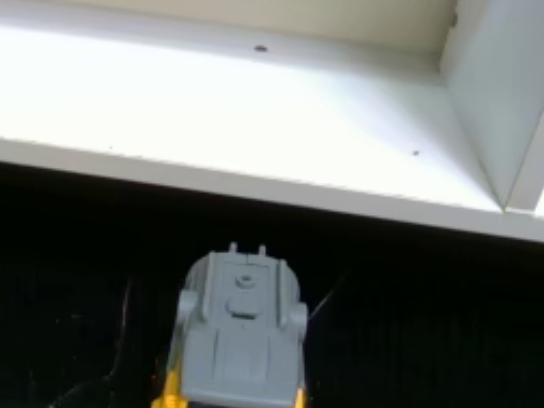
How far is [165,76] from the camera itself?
0.38 m

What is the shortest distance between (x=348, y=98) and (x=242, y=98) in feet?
0.20

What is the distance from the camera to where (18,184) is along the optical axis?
1.420 feet

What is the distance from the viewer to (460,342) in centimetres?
37.6

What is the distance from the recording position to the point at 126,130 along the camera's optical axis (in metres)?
0.32

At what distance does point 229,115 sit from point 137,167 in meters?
0.07

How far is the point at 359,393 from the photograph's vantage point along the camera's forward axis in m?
0.33

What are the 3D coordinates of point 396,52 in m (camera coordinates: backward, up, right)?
(-0.457, 0.094, 0.076)

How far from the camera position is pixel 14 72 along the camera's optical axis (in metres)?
0.35

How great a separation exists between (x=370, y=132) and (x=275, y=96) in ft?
0.18

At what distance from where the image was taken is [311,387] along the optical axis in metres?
0.33

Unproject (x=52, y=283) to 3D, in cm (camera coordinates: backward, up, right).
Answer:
(-35.7, -4.2, -11.5)

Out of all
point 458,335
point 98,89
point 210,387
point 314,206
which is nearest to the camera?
point 210,387

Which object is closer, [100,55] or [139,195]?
[100,55]

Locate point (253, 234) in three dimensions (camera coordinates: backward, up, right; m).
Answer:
(-0.430, -0.019, -0.012)

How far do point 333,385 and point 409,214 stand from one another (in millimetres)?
88

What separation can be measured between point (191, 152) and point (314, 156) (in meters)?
0.06

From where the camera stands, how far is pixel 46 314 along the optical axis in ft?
1.10

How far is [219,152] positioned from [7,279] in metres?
0.14

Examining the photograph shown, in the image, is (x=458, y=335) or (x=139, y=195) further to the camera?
(x=139, y=195)

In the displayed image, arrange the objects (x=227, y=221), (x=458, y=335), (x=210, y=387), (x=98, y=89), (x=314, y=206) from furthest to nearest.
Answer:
1. (x=227, y=221)
2. (x=458, y=335)
3. (x=98, y=89)
4. (x=314, y=206)
5. (x=210, y=387)

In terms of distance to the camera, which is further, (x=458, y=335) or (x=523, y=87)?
(x=458, y=335)

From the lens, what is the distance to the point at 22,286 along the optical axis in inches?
13.80
